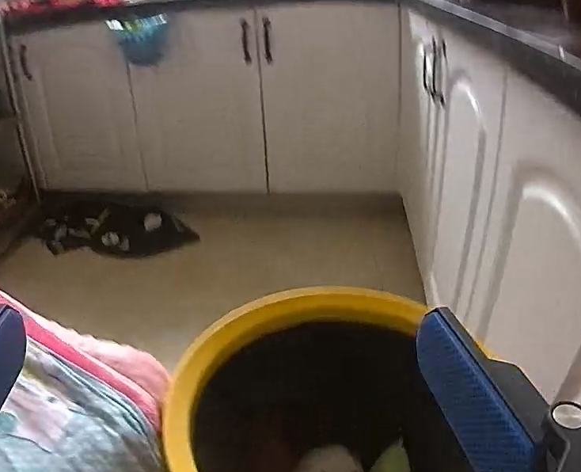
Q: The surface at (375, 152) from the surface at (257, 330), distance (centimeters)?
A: around 116.0 centimeters
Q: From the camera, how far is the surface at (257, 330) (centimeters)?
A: around 40.7 centimeters
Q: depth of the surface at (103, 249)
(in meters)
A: around 1.481 meters
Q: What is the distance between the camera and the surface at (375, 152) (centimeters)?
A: around 147.9 centimeters
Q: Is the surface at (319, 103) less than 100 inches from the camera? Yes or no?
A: yes
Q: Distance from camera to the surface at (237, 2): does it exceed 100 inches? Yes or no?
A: no
